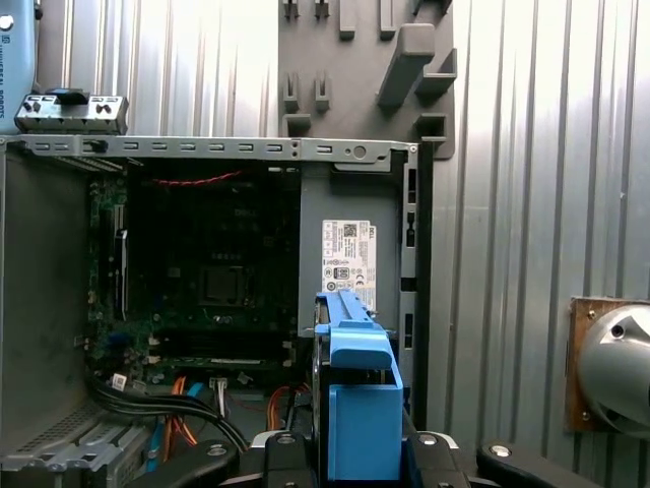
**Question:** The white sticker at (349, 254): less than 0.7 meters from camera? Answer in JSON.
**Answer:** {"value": true}

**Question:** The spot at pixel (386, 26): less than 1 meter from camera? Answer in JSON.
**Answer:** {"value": true}

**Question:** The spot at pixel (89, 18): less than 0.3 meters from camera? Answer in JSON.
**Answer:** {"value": false}

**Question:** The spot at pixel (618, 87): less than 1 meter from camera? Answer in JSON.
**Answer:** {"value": true}

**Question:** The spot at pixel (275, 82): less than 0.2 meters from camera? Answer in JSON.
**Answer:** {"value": false}

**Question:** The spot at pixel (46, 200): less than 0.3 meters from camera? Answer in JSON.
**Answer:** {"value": false}

